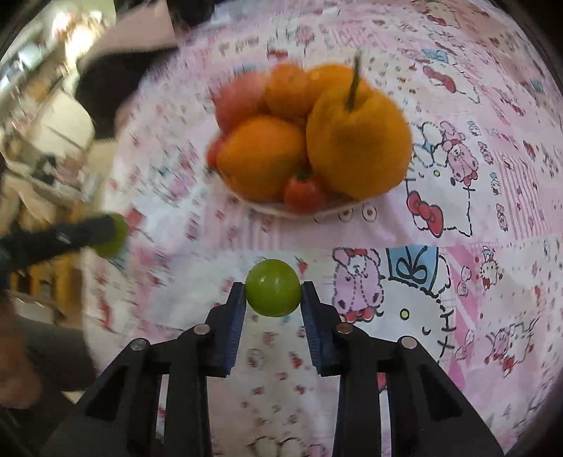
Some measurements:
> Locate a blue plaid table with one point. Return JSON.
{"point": null}
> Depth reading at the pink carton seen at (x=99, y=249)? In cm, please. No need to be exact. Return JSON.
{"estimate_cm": null}
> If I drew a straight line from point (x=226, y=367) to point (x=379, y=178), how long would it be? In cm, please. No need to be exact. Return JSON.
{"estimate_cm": 13}
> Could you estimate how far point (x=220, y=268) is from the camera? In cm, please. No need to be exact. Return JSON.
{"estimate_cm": 20}
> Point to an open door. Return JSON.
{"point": null}
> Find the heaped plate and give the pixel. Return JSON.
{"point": [267, 207]}
